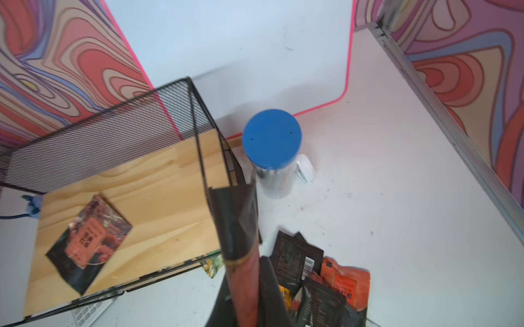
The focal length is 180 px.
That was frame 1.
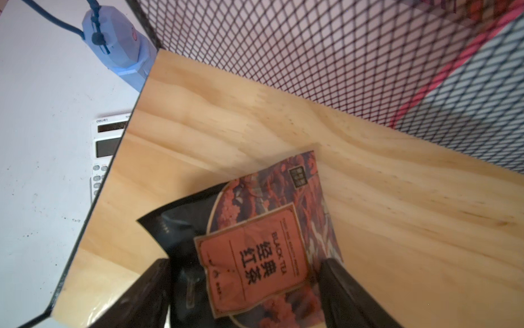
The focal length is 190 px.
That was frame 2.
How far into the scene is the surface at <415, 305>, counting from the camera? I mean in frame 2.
about 103 mm

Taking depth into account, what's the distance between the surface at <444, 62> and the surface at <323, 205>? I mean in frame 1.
about 399 mm

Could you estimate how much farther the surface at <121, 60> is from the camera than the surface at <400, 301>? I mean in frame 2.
about 120 mm

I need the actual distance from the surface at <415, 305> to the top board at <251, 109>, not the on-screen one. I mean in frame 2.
about 130 mm

